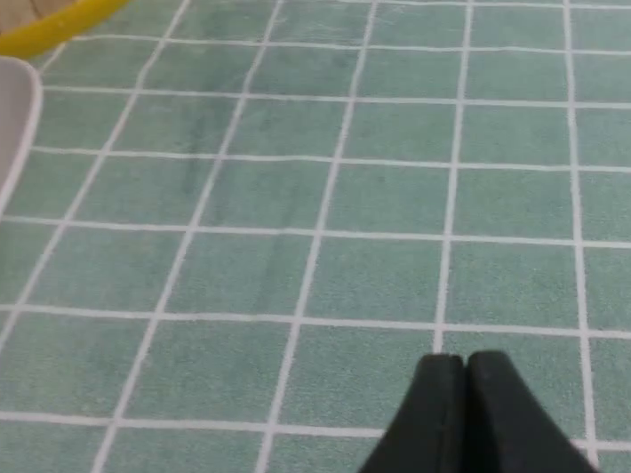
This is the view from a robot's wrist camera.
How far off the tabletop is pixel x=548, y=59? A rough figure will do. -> Its height is 0 centimetres.
